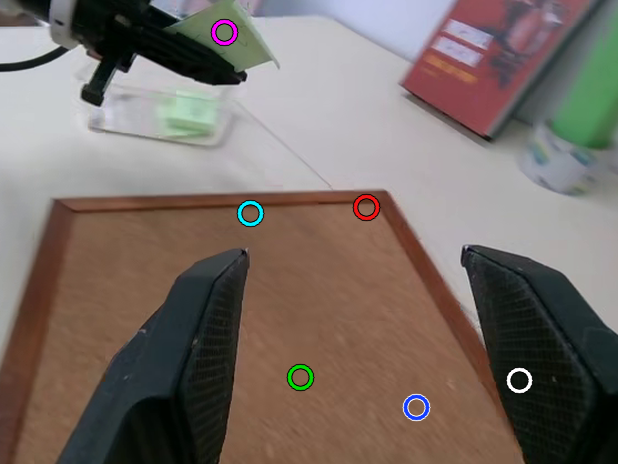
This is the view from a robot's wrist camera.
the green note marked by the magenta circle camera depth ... 26.2 cm.
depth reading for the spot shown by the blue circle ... 25.2 cm.
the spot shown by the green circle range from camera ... 25.5 cm.
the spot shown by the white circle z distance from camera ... 7.6 cm.
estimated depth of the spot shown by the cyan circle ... 36.4 cm.
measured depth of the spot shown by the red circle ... 39.8 cm.
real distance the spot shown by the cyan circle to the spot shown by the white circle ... 30.3 cm.
